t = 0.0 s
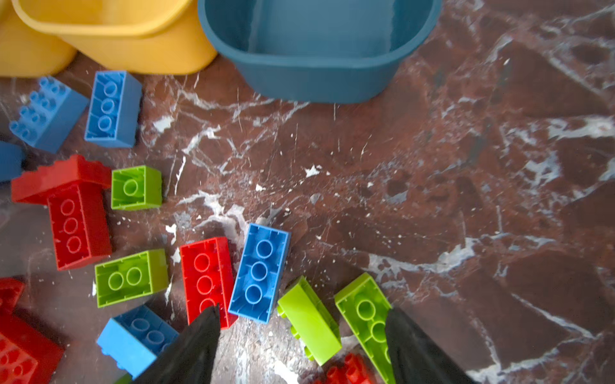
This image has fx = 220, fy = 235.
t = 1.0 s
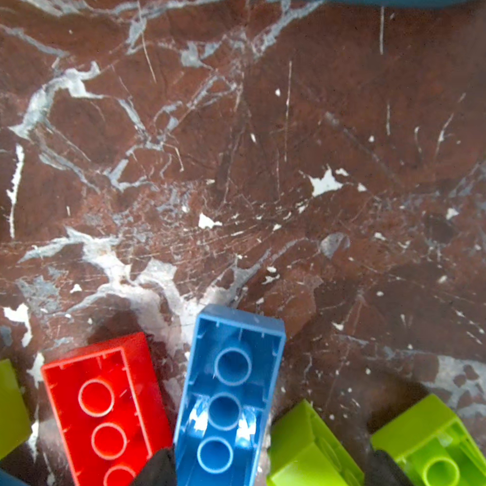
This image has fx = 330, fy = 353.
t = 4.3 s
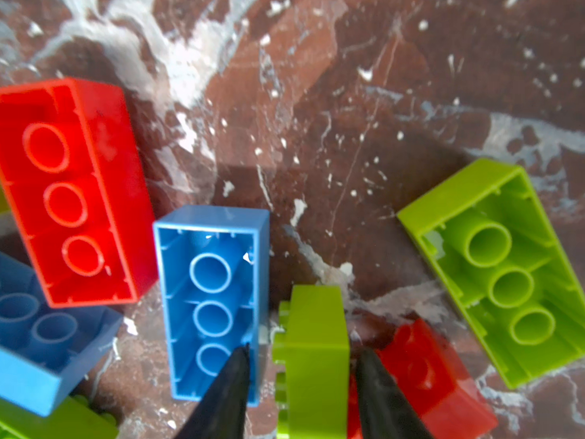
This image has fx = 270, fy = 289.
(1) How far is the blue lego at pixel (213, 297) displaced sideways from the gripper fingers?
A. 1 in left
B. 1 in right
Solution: A
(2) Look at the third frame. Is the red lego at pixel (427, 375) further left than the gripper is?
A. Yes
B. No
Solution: B
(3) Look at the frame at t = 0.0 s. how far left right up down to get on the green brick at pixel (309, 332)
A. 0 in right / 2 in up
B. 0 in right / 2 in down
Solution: B
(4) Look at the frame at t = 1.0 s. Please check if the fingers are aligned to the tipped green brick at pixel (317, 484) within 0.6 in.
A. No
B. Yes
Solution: A
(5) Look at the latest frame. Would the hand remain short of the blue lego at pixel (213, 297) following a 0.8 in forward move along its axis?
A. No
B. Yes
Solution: A
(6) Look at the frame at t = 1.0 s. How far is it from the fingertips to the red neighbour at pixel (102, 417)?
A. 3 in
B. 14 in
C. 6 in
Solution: A
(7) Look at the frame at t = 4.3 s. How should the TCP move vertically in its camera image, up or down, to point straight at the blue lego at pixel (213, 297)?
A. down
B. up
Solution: B
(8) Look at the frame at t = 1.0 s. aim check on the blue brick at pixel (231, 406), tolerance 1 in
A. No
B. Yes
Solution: B
